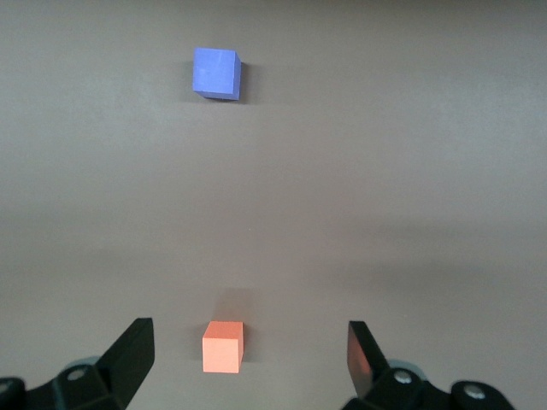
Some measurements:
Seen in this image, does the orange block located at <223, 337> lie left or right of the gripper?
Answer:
left
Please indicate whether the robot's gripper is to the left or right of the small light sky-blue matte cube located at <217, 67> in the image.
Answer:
right
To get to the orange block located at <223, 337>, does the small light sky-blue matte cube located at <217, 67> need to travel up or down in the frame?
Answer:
down
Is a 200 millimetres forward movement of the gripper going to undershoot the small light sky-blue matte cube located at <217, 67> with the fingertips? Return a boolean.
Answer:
True
